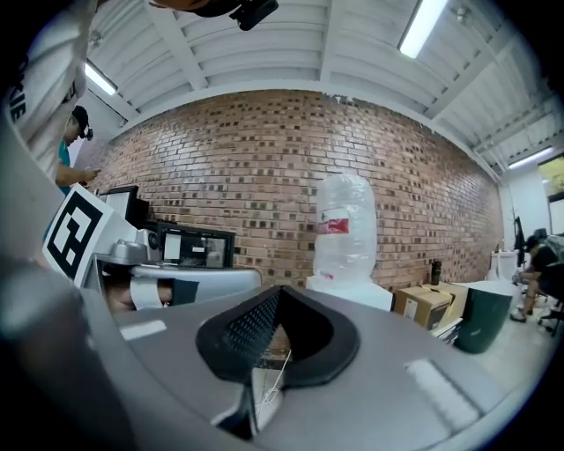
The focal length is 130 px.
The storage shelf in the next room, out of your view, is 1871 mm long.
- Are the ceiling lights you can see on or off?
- The ceiling lights are on.
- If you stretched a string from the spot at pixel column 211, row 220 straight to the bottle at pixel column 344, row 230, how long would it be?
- 31.3 in.
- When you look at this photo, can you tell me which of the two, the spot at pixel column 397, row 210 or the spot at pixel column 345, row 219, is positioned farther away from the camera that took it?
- The spot at pixel column 397, row 210.
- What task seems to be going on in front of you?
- No clear task can be made out, though your gripper seems to be over a grey surface in a workshop-like room.
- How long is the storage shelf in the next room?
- 1871 mm
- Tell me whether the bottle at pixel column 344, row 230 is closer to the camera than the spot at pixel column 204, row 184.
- Yes.
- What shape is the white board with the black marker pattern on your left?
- Roughly square
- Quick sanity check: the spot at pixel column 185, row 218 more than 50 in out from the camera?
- No.
